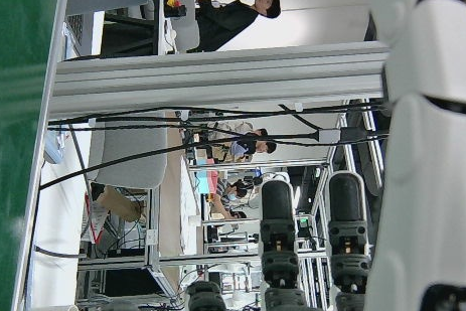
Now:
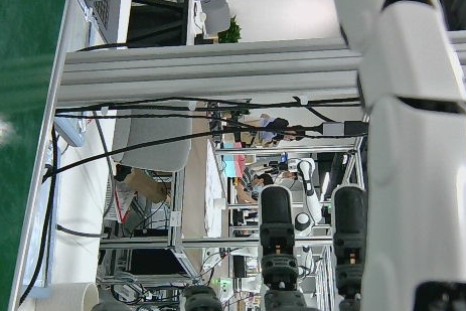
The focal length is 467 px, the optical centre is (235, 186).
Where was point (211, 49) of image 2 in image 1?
[203, 57]
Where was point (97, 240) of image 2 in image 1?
[74, 260]
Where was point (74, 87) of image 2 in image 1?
[60, 98]
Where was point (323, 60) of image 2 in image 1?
[317, 67]
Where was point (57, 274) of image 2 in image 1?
[36, 297]
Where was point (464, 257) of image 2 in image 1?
on the gripper
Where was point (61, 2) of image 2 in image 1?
[53, 6]
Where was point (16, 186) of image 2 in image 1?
[13, 198]
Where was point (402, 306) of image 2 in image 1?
on the gripper
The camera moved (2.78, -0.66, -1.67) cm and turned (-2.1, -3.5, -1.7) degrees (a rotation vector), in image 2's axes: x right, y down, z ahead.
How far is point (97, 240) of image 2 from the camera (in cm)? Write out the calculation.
In image 1: (74, 260)
Lens distortion: small
Corrected for the turn = (74, 260) rotated by (2.1, 3.5, 1.7) degrees = (104, 237)
Disparity in x = 104 - 97 = 7 px, too small to triangulate
Depth ≈ 123.9 cm
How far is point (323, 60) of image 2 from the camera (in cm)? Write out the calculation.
In image 1: (317, 67)
Lens distortion: small
Corrected for the turn = (317, 67) rotated by (2.1, 3.5, 1.7) degrees = (352, 50)
Disparity in x = 352 - 323 = 29 px
Pixels from centre = 352 - 235 = 117 px
Depth = (focal length × move right - pixels from centre × move ahead) / disparity = (467 × 2.78 - 117 × (-1.67)) / 29 = (1298.26 - (-195.39)) / 29 = 1493.65 / 29 = 51.5 cm
